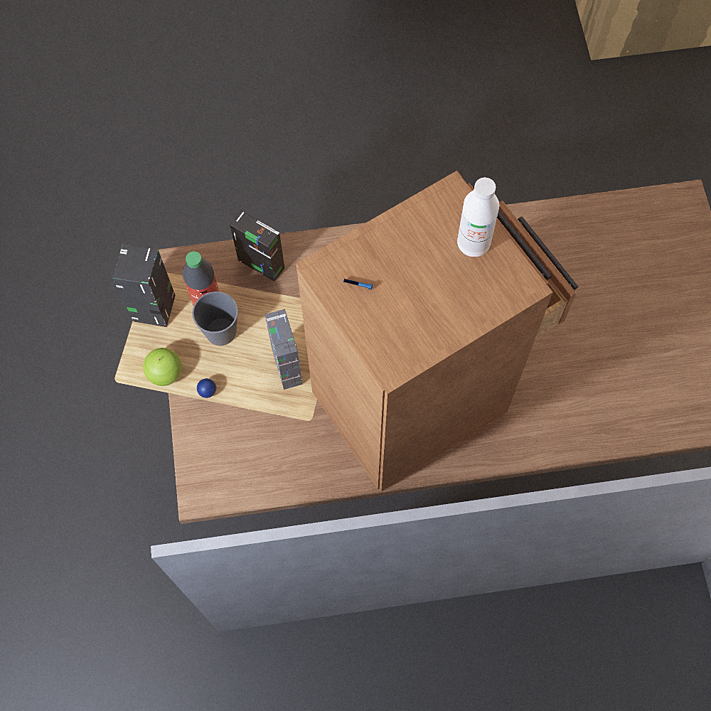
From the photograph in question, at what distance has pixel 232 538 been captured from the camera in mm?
1807

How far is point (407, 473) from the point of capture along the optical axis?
7.004 ft

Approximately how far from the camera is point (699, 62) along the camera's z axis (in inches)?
127.88

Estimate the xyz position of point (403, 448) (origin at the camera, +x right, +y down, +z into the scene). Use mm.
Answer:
(86, 168, 1950)

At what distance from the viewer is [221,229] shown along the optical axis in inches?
119.98

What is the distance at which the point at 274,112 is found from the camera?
3.191m

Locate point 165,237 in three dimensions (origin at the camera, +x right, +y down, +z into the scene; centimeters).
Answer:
(-53.2, -32.9, 303.8)

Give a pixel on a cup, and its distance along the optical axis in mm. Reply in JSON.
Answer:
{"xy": [216, 317], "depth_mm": 2265}

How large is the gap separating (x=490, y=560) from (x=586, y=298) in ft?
1.922

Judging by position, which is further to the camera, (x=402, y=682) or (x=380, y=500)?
(x=380, y=500)

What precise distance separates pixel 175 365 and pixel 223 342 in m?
0.117

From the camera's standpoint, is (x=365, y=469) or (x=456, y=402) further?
(x=365, y=469)

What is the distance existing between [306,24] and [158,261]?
1470mm

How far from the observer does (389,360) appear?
64.17 inches

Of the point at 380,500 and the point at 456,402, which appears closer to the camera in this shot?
the point at 456,402

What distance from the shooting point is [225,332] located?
85.35 inches

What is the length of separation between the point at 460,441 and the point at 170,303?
664mm

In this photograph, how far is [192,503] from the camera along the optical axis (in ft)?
6.981
